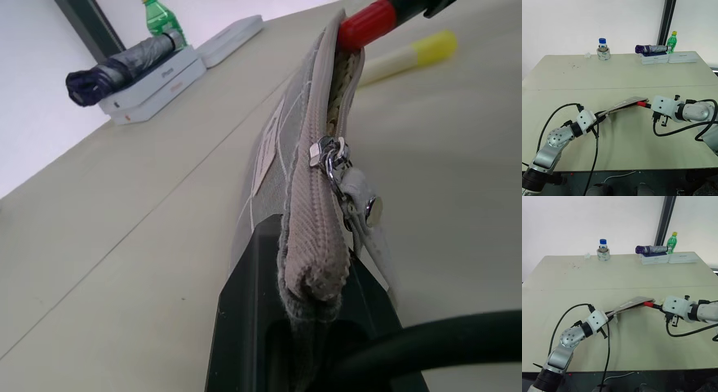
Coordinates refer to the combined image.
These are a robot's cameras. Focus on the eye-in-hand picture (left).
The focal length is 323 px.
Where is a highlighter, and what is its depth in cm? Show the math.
Pixel: (405, 57)
Edge pixels: (401, 48), (410, 70)
Apparent span = √((410 − 401)² + (70 − 48)²) = 24 px
Real span ≈ 2.1 cm
Depth = focal length × real span / apparent span = 323 × 2.1 / 24 = 28.3 cm
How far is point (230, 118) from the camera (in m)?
0.38
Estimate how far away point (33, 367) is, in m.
0.20
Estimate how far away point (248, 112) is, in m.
0.37
